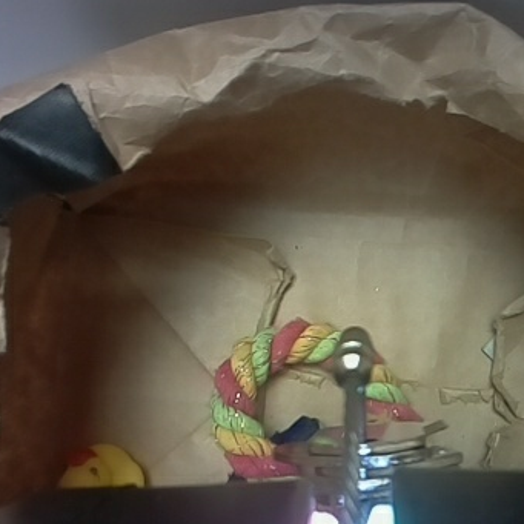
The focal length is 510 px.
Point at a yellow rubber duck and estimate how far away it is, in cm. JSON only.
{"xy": [103, 466], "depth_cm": 19.2}
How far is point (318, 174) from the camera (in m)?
0.209
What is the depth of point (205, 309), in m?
0.215
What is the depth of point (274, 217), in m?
0.217
